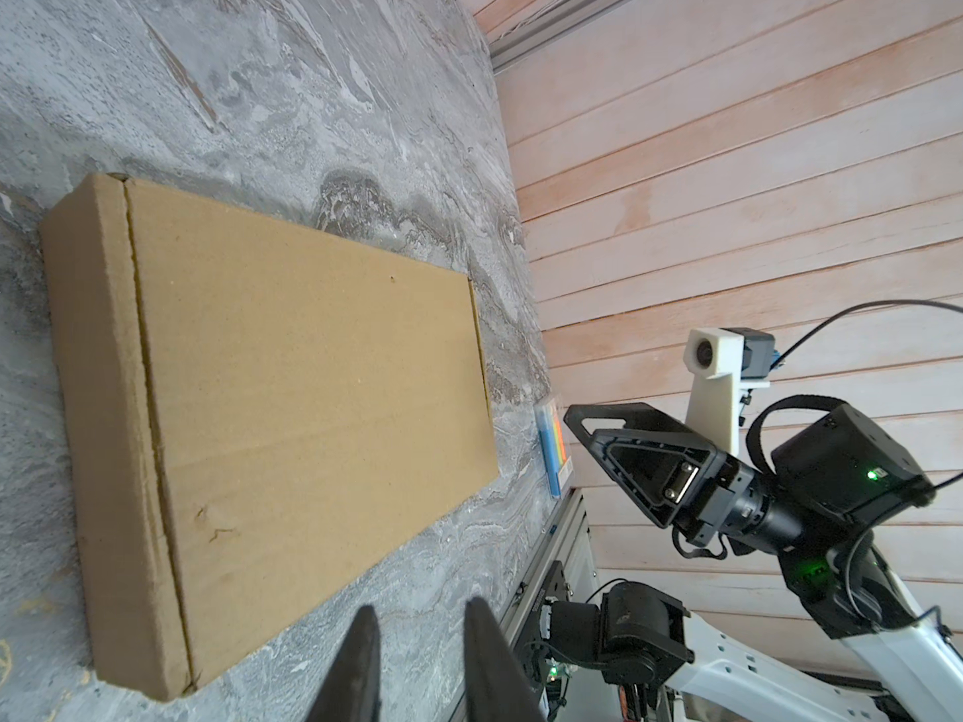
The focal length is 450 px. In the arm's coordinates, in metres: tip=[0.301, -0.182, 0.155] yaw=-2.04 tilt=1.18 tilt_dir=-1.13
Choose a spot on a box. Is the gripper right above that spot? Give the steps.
Box: pixel (269, 360)
Where the gripper would land: (172, 604)
Error right in the picture ~ 0.023 m
Error up in the picture ~ 0.085 m
Picture right, in the arm's axes = (cos(yaw), sin(yaw)) = (cos(-2.04), sin(-2.04)) = (-0.452, -0.892)
Picture up, in the arm's axes = (-sin(yaw), cos(yaw)) = (0.892, -0.452)
Move = error right * picture right + error up * picture up = 0.023 * (-0.452, -0.892) + 0.085 * (0.892, -0.452) = (0.065, -0.059) m
New position = tip + move = (0.301, -0.182) + (0.065, -0.059) = (0.366, -0.241) m
Length of the move = sqrt(0.065**2 + (-0.059)**2) = 0.088 m
Lined up (within 0.02 m)? 0.088 >= 0.02, so no
